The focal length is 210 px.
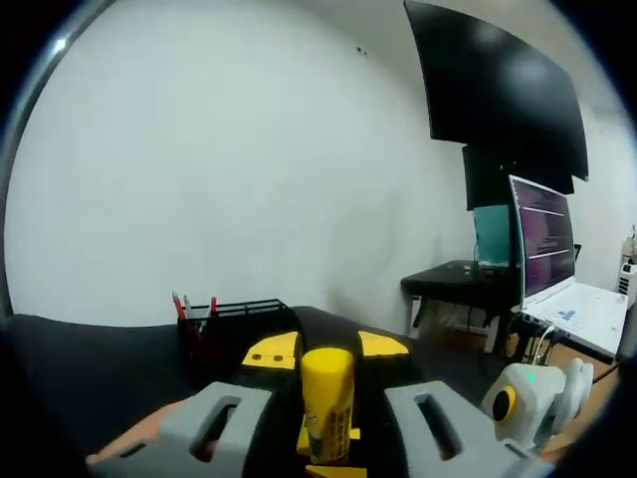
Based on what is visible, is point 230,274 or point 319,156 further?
point 319,156

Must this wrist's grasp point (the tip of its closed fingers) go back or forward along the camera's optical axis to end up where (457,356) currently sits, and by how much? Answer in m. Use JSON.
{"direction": "forward", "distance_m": 0.181}

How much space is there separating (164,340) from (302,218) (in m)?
0.58

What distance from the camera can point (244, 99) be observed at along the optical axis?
57.4 centimetres

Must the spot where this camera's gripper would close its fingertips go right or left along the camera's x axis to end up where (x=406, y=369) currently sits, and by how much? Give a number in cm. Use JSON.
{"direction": "right", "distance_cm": 3.6}

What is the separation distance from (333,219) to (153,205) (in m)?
0.64

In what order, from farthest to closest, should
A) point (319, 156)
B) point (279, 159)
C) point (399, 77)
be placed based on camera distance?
point (399, 77) > point (319, 156) > point (279, 159)

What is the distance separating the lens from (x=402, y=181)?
114.2 cm

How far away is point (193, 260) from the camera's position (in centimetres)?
50.4

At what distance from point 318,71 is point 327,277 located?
951mm

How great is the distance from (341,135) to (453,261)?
1.51 meters

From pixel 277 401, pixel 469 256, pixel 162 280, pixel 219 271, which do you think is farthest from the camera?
pixel 469 256

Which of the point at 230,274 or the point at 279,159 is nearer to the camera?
the point at 230,274

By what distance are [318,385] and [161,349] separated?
44.0cm

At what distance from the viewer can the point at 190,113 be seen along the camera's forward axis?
46.3cm

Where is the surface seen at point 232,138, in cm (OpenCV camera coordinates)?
(-28.3, -31.6, 56.4)

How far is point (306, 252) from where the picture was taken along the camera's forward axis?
29.32 inches

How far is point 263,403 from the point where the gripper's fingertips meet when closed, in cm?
7.4

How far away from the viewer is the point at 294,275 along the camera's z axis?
2.344 feet

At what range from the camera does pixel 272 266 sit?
664 millimetres

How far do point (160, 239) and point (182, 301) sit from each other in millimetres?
180

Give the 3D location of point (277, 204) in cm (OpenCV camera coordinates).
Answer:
(-14.9, -11.5, 67.4)

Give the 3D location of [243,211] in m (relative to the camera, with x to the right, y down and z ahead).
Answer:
(-0.239, -0.085, 0.601)

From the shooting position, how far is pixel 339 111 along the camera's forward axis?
33.36 inches

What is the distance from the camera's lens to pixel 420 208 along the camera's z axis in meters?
1.27

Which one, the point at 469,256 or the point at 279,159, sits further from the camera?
the point at 469,256

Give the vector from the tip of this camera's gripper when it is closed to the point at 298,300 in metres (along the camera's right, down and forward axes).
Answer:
(-0.085, 0.164, 0.600)
